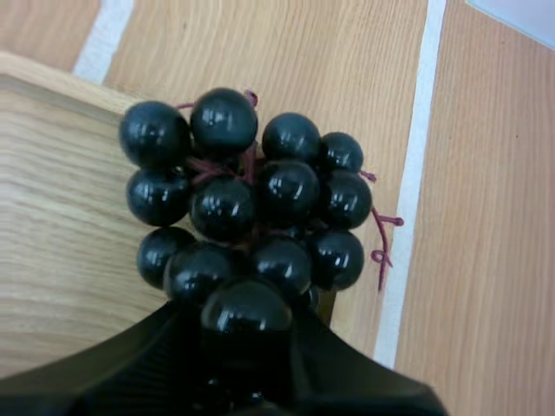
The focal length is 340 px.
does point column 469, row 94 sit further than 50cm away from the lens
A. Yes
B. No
B
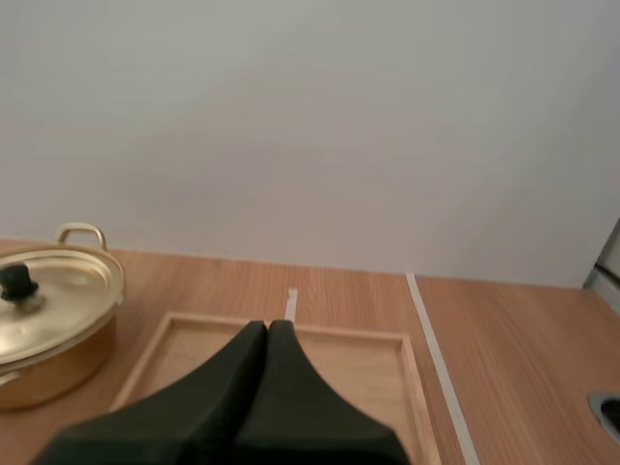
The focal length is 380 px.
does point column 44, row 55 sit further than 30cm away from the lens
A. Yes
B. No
A
